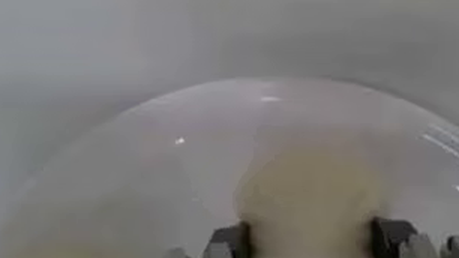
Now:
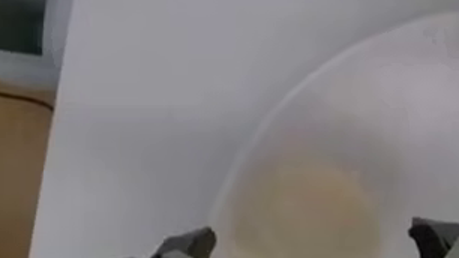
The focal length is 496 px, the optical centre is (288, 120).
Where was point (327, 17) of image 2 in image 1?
[105, 80]
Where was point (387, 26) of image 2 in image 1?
[171, 90]
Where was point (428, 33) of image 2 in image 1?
[198, 102]
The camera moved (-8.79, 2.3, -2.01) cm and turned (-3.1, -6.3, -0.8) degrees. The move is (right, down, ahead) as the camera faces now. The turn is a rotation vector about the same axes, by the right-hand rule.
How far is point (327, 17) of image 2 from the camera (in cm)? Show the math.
Match in image 1: (105, 80)
Lens distortion: small
Without the rotation = (105, 80) rotated by (3.1, 6.3, 0.8) degrees = (165, 52)
Shift in x = 165 − 327 = -162 px
Pixels from centre = 165 − 288 = -123 px
Depth = (focal length × move right − pixels from centre × move ahead) ÷ shift = (496 × (-8.79) − (-123) × (-2.01)) ÷ (-162) = (-4359.84 − 247.23) ÷ (-162) = -4607.07 ÷ (-162) = 28.4 cm
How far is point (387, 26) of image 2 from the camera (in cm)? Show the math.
Match in image 1: (171, 90)
Lens distortion: small
Without the rotation = (171, 90) rotated by (3.1, 6.3, 0.8) degrees = (228, 63)
Shift in x = 228 − 387 = -159 px
Pixels from centre = 228 − 288 = -60 px
Depth = (focal length × move right − pixels from centre × move ahead) ÷ shift = (496 × (-8.79) − (-60) × (-2.01)) ÷ (-159) = (-4359.84 − 120.6) ÷ (-159) = -4480.44 ÷ (-159) = 28.2 cm
